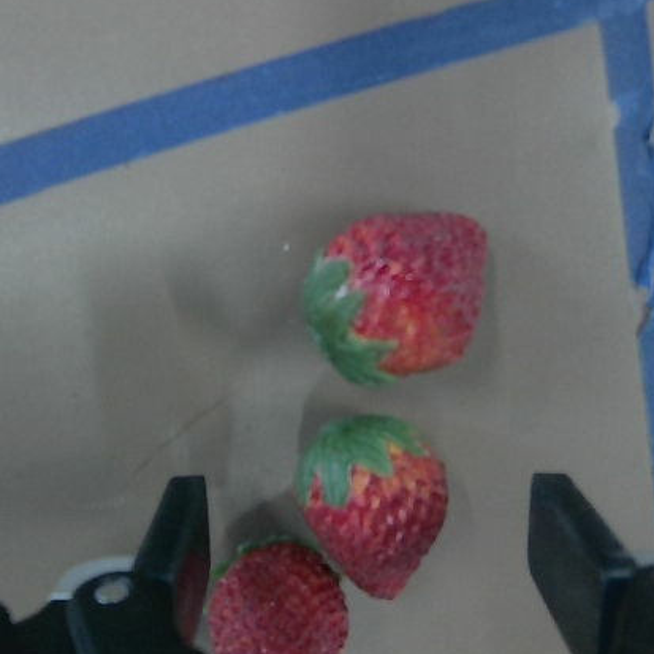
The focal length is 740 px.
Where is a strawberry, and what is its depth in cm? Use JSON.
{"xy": [372, 486], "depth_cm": 14.1}
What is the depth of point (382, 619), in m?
0.183
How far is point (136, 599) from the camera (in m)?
0.106
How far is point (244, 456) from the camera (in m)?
0.162
